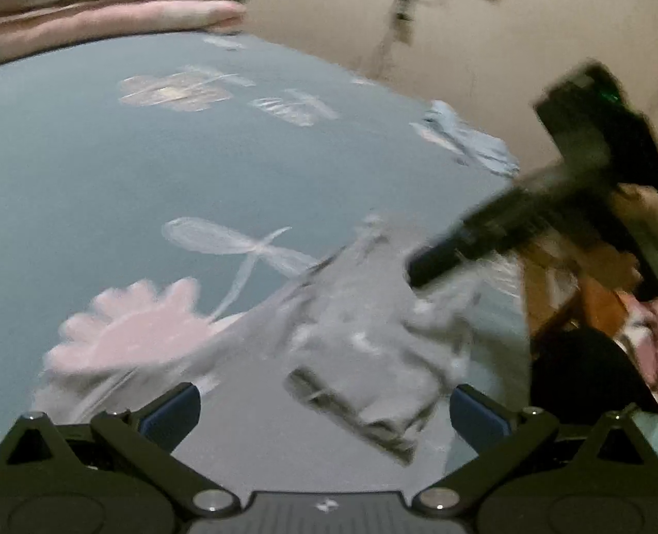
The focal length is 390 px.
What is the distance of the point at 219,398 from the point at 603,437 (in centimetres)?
19.7

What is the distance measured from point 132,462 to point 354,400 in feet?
0.649

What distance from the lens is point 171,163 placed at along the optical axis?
0.377m

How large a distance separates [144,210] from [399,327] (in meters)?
0.243

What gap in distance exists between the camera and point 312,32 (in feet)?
5.041

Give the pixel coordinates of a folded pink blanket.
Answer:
[73, 5]

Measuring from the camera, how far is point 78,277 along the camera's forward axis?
0.232 meters

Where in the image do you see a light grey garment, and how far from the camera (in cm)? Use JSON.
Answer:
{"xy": [367, 346], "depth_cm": 28.9}

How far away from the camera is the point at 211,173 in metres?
0.388

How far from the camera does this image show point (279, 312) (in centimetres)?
27.7

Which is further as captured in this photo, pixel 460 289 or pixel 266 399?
pixel 460 289

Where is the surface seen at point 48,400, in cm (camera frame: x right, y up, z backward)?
(-15.1, -6.9, -15.7)

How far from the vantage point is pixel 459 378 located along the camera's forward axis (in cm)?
30.1

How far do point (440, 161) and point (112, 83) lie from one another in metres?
0.613

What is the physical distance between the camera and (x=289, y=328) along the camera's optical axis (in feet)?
0.893

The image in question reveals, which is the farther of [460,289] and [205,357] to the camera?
[460,289]

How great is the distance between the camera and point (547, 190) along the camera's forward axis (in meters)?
0.203

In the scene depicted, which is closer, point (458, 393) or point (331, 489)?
point (458, 393)

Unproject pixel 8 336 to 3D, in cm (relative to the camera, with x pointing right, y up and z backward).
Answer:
(-20.2, -3.9, -17.7)

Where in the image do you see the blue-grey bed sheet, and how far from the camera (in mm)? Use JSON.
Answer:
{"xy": [73, 181], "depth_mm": 300}
